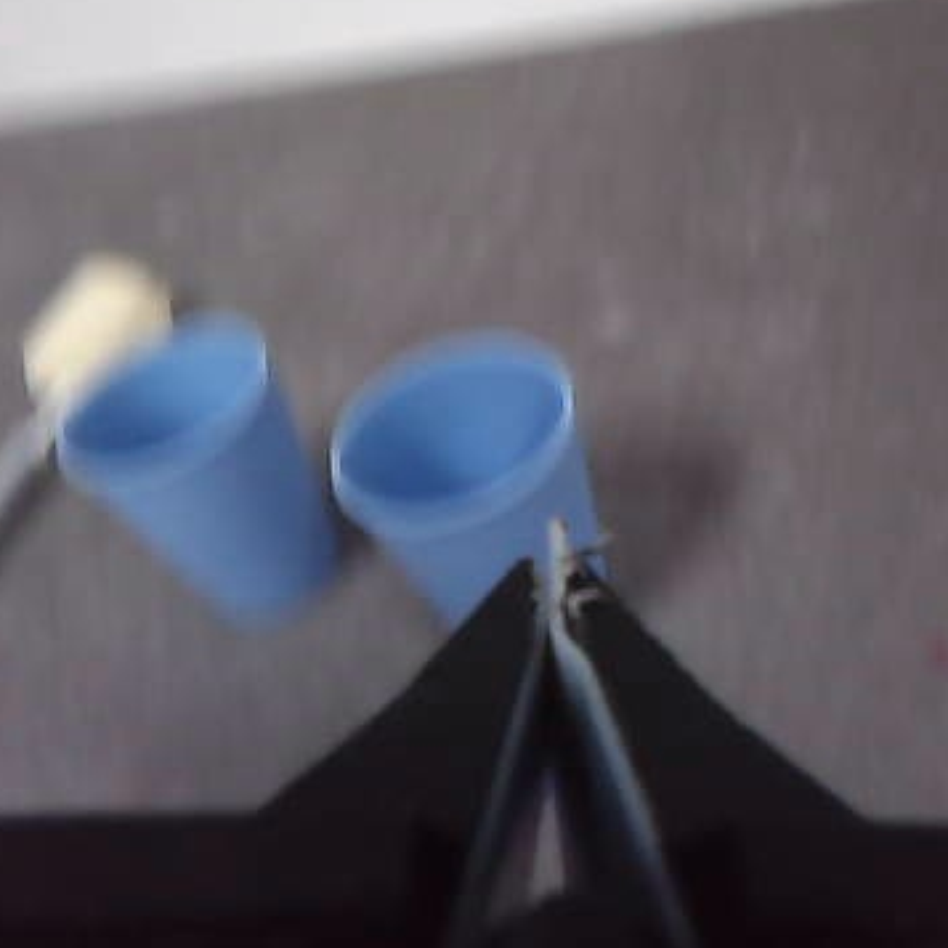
The forward offset of the blue tumbler at x=176, y=463 from the gripper's fingertips along the gripper's axis is 0.26 m.
Relative to my fingers, the blue tumbler at x=176, y=463 is on my left.
